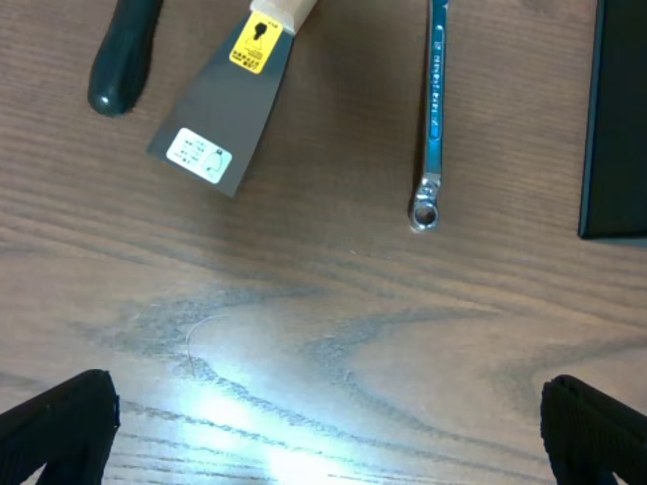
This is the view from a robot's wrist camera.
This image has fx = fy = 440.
Prompt: If the putty knife located at x=209, y=135 is dragged toward the wrench located at x=425, y=204, which side of the putty knife located at x=209, y=135 leads, left or right?
Response: Right.

Prompt: Suppose the putty knife located at x=209, y=135 and the wrench located at x=425, y=204 trade spots. Would the putty knife located at x=209, y=135 then be the one farther right in the image?
Response: Yes.

